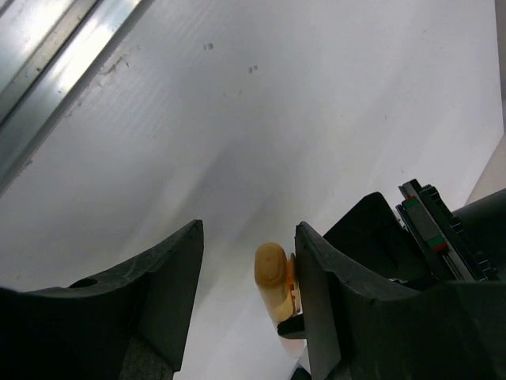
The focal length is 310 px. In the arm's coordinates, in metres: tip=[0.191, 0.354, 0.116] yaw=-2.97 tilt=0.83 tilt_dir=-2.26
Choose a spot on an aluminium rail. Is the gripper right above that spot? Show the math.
Aluminium rail: pixel (47, 63)
Where the gripper would land: (160, 173)
Offset right in the picture ≈ -0.054 m
Offset up in the picture ≈ 0.074 m
Picture right, in the arm's axes = (cos(yaw), sin(yaw)) = (cos(-2.97), sin(-2.97)) = (-0.985, -0.171)
Picture up, in the arm's axes = (-sin(yaw), cos(yaw)) = (0.171, -0.985)
Move = offset right × picture right + offset up × picture up = -0.054 × (-0.985, -0.171) + 0.074 × (0.171, -0.985) = (0.066, -0.064) m
Target = tip + move = (0.191, 0.354) + (0.066, -0.064) = (0.257, 0.290) m
Distance to move = √(0.066² + (-0.064)²) = 0.092 m
Lined up (within 0.02 m)? 0.092 ≥ 0.02, so no
